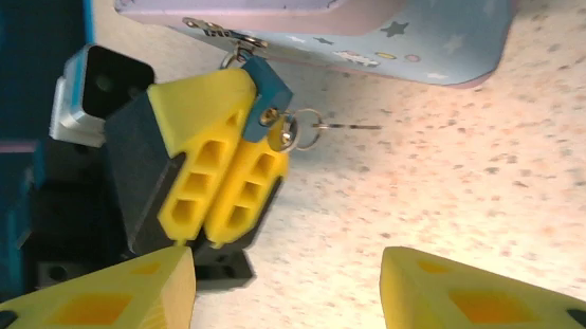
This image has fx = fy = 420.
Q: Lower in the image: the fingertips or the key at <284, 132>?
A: the fingertips
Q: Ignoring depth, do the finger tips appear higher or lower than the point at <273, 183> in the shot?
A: lower
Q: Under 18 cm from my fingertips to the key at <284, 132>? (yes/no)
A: yes
